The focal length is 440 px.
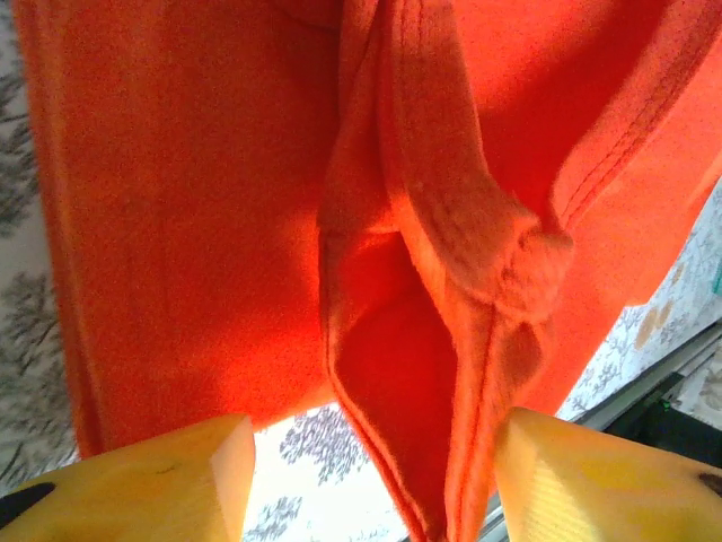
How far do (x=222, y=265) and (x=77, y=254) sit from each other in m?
0.03

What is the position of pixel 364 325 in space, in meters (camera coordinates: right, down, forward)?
(0.000, 0.014, 0.112)

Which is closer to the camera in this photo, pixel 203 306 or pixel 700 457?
pixel 203 306

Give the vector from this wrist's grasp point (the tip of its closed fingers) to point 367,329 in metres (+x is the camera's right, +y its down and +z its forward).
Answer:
(-0.001, -0.020, 0.019)

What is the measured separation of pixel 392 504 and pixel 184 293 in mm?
136

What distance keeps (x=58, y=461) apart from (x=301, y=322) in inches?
2.35

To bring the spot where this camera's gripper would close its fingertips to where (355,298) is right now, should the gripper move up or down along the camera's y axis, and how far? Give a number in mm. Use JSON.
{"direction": "up", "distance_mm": 28}

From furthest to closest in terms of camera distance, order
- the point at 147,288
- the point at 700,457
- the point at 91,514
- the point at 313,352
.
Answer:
the point at 700,457 > the point at 313,352 > the point at 147,288 > the point at 91,514

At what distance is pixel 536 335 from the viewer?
10.0 centimetres

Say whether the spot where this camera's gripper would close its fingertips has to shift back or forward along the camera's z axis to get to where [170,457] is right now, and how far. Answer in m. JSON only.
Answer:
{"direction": "back", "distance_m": 0.021}

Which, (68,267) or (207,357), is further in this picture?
(207,357)

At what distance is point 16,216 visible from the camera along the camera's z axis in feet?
0.24

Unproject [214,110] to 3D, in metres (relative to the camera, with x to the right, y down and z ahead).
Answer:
(-0.030, -0.032, 0.087)

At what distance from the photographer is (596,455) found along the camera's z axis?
7.1 centimetres

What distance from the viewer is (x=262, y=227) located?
0.333ft

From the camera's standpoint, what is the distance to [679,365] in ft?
1.63

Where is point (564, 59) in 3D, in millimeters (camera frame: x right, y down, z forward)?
(63, -66, 136)

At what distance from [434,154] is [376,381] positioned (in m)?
0.06

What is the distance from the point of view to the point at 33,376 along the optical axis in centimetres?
8.3

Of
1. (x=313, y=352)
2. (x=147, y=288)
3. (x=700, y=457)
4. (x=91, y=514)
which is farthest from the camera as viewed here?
(x=700, y=457)

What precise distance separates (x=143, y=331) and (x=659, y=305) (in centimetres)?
39.7

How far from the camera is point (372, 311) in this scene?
11.3 cm

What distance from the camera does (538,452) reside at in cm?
7.0

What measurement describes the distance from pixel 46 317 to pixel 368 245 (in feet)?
0.22

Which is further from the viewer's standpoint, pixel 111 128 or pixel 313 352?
pixel 313 352

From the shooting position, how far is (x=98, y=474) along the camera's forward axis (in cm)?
6.8

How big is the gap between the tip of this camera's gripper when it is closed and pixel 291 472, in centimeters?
5.7
